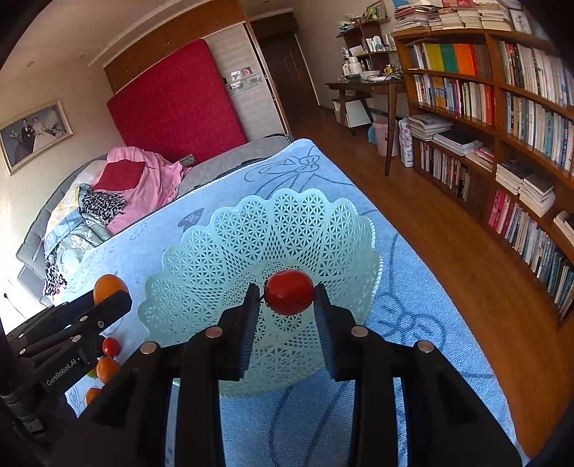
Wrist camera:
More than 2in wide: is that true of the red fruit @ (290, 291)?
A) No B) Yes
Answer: A
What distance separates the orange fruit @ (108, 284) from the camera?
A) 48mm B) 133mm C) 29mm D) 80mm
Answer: B
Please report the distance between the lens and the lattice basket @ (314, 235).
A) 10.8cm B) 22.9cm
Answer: B
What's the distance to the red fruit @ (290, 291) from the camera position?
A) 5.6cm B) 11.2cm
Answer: B
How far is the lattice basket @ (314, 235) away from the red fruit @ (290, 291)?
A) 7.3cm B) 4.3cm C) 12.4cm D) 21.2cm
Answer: C
